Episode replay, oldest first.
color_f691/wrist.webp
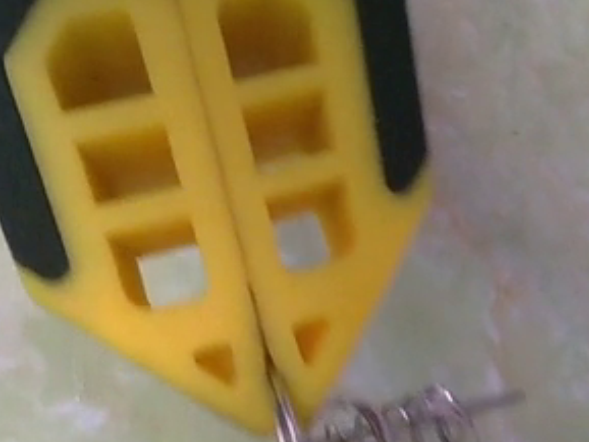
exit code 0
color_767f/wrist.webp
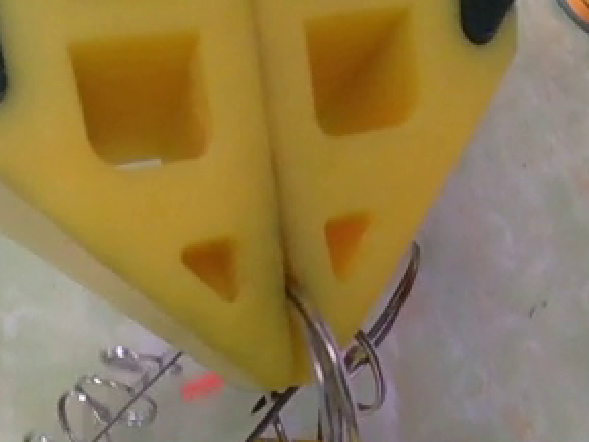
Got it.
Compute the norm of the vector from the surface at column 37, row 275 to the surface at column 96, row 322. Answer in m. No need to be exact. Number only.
0.02
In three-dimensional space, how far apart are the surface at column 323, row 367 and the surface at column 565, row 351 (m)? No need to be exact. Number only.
0.28
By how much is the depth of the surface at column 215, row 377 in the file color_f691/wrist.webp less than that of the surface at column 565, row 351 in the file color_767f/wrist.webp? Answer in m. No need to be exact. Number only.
0.23
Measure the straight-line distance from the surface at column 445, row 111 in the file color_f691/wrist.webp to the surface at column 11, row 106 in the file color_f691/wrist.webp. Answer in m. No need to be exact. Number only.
0.26
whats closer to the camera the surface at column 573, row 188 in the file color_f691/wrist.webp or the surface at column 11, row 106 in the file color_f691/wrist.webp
surface at column 11, row 106 in the file color_f691/wrist.webp
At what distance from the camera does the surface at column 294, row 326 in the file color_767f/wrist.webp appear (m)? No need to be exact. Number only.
0.07
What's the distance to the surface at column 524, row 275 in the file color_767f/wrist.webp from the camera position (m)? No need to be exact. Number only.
0.33
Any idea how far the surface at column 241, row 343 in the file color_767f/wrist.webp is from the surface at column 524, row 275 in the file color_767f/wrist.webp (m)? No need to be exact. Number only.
0.28
